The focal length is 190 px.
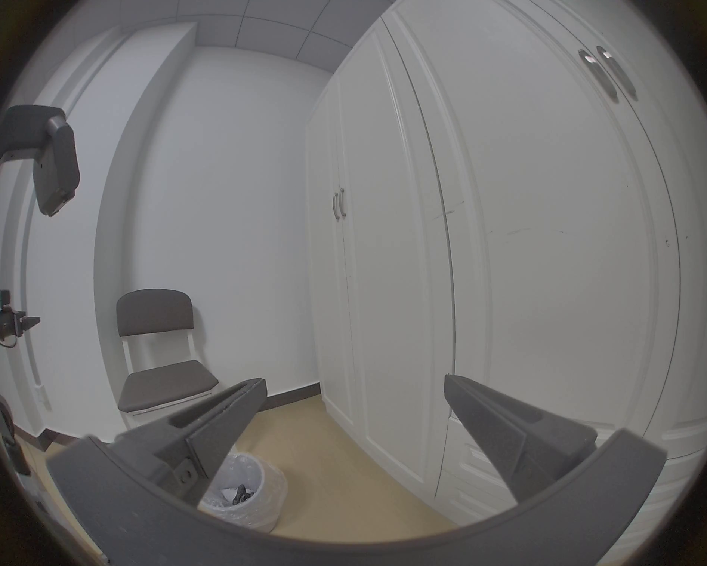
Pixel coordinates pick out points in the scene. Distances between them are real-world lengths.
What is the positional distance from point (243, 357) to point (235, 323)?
0.209 m

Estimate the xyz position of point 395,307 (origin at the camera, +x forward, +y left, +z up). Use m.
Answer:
(0.496, -0.109, -0.062)

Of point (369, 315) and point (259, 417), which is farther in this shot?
point (259, 417)

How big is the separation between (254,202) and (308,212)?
0.396 metres

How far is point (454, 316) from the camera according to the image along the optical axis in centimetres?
35.6

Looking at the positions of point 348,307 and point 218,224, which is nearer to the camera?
point 348,307

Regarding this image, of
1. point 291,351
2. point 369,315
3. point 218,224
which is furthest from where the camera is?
point 291,351

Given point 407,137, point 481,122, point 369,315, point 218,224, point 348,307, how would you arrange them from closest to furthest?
1. point 481,122
2. point 407,137
3. point 369,315
4. point 348,307
5. point 218,224

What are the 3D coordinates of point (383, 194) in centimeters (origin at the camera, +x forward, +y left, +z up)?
(49.9, -8.2, 24.1)

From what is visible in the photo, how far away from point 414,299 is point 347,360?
0.430 meters

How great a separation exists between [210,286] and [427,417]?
1.141m

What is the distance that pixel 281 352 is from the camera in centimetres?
111.9

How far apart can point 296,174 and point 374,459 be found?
1666 mm

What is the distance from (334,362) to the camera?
838 mm

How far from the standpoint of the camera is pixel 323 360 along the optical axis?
94.9cm

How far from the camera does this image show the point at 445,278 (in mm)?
367

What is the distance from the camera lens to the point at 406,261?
45.4cm

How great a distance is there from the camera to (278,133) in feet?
3.669

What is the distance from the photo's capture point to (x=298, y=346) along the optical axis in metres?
1.185

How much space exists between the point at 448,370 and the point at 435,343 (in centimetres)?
6.4

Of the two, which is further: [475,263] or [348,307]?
[348,307]

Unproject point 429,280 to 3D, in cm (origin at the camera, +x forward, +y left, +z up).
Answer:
(40.2, -16.3, 0.6)

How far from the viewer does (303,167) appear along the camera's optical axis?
1227 mm
